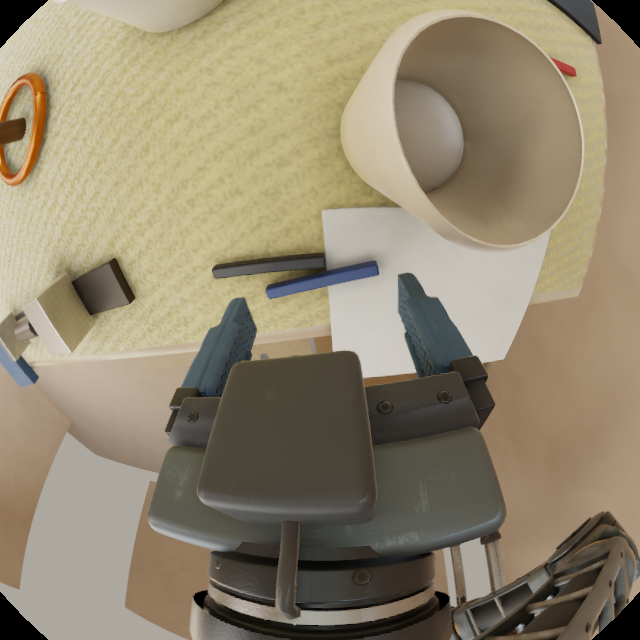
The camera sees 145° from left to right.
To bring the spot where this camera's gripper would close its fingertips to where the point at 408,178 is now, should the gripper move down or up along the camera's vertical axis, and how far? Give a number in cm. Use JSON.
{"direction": "up", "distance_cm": 2.8}

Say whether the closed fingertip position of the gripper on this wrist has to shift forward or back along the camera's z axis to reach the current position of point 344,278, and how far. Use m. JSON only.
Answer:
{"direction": "forward", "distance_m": 0.027}

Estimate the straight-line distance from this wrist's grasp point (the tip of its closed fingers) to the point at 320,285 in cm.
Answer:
3.6

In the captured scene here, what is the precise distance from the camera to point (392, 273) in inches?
7.64

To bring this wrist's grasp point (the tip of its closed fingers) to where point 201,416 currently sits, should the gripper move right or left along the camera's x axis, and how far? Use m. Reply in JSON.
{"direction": "left", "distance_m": 0.040}

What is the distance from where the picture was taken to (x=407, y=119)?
12.2 centimetres

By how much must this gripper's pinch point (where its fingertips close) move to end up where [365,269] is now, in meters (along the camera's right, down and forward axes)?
(0.031, -0.026, 0.022)

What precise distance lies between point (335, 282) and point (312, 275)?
19 mm

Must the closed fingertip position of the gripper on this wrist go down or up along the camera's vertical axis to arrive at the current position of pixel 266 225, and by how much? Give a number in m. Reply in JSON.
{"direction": "up", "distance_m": 0.058}

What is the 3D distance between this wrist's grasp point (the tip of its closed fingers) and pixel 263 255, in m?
0.067

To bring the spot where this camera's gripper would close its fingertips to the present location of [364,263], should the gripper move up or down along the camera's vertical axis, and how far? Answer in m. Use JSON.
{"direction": "up", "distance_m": 0.031}

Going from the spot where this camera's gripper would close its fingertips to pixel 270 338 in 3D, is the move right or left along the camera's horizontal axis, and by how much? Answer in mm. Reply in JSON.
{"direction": "left", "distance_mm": 51}

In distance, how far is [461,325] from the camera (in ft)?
0.744

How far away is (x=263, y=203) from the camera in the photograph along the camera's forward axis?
0.535 feet

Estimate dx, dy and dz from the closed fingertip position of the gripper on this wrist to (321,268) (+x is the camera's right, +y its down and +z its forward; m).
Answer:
(0.000, -0.030, 0.037)

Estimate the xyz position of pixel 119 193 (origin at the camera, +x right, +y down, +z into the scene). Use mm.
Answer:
(-167, -105, 145)

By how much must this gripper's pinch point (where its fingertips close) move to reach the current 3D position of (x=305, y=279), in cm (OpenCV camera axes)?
(-1.3, -2.0, 3.1)

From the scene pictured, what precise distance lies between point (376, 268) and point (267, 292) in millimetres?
86

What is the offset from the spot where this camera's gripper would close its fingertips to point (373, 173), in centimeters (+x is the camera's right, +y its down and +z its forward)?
(1.9, -4.6, -7.3)
